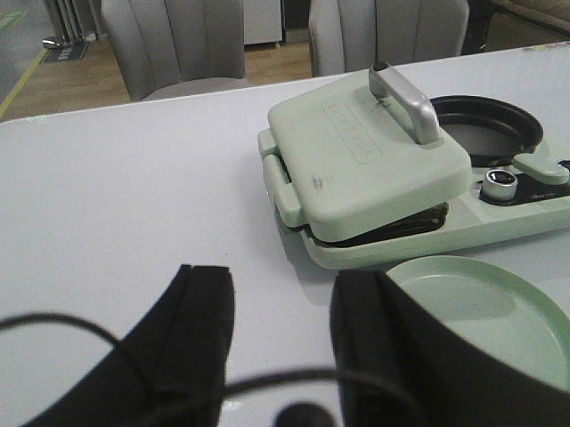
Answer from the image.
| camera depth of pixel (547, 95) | 31.7in |
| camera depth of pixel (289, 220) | 17.3in |
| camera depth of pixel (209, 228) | 21.7in |
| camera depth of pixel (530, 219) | 17.9in |
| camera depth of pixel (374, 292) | 4.0in |
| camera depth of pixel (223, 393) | 2.9in |
